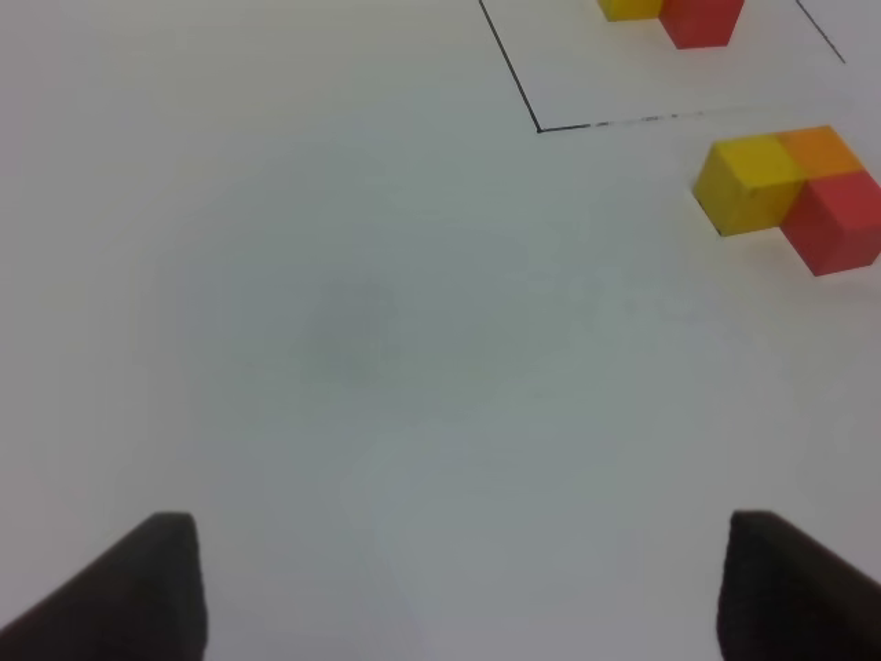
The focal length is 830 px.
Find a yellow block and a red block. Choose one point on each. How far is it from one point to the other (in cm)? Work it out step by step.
Yellow block: pixel (750, 182), depth ≈ 46.0 cm
Red block: pixel (833, 221), depth ≈ 44.9 cm
Offset in the image plane ≈ 4.5 cm
Depth offset = 46.0 - 44.9 = 1.1 cm
Distance = √(offset in the image plane² + depth offset²) = √(4.5² + 1.1²) = 4.6 cm
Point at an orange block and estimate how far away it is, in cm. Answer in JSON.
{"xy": [818, 150], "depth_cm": 47.6}
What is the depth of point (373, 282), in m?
0.45
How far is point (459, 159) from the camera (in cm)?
51.3
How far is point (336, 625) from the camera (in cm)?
34.7
